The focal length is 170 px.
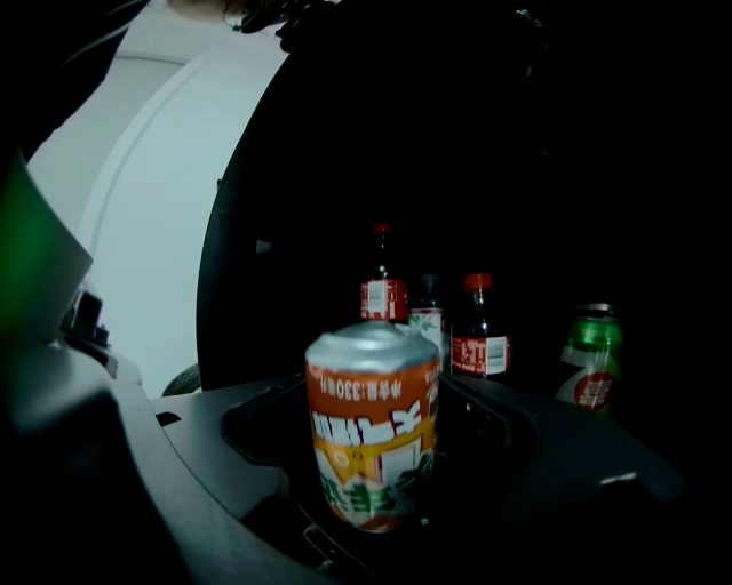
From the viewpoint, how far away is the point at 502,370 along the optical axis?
0.382ft

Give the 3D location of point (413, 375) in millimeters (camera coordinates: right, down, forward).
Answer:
(18, 35, 66)

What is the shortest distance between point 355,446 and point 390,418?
20 millimetres

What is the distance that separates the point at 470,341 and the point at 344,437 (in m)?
0.124

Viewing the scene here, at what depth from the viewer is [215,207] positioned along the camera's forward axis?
12.6cm

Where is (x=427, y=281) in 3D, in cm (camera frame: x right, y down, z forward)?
(8.8, -1.3, 25.5)

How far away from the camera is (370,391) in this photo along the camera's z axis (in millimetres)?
62

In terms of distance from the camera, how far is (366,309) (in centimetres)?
19.0

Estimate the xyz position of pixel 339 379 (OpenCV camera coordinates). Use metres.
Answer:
(-0.012, 0.036, 0.064)

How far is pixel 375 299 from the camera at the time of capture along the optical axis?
0.185 metres

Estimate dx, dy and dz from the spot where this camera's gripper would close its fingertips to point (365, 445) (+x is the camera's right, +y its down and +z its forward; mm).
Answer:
(5, 12, -48)

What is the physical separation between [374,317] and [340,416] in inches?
4.96

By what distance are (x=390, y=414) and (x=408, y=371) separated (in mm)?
19

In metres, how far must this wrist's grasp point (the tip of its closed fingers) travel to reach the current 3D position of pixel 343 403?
0.045

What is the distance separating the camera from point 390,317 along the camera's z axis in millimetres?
182

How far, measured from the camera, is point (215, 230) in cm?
12.9

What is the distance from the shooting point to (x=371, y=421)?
0.198 feet

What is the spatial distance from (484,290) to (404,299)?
84mm

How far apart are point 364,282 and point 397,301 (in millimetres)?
43

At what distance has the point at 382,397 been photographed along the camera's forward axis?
0.204 ft
